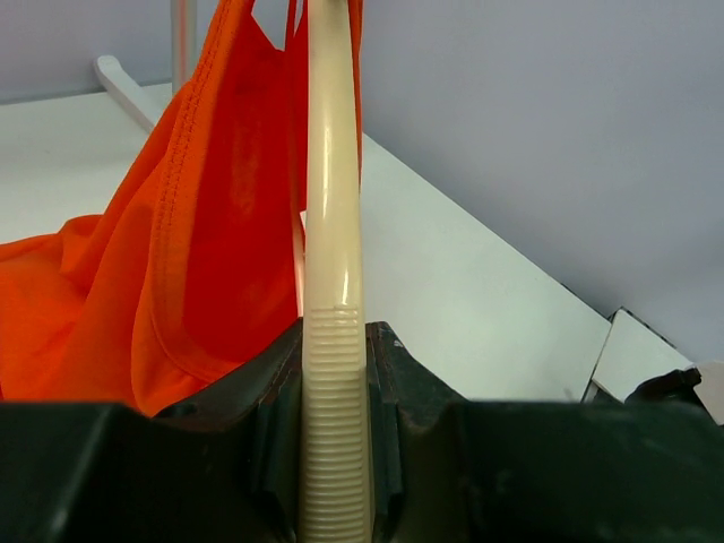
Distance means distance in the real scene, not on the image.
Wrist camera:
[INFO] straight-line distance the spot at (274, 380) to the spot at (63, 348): 28.0 centimetres
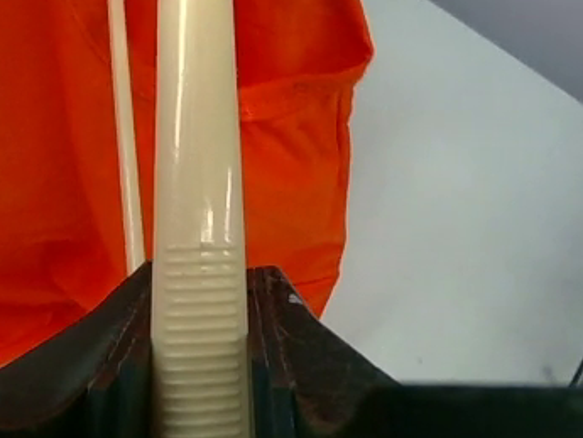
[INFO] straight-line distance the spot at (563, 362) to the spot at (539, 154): 21.0 centimetres
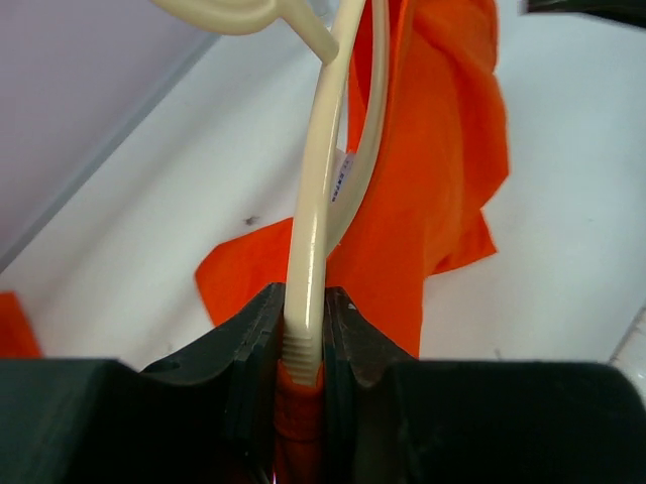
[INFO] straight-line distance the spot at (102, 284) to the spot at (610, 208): 66.7 centimetres
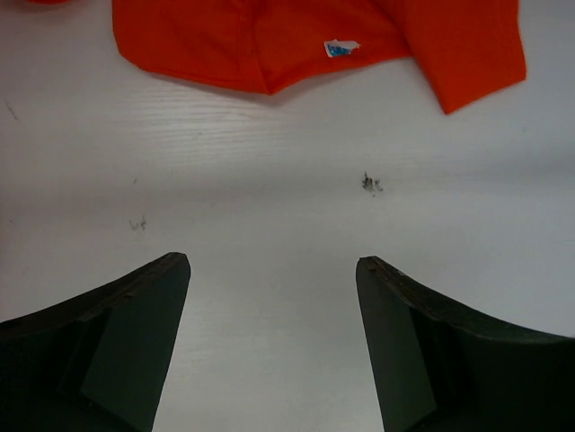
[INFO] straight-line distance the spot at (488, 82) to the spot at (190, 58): 23.5 centimetres
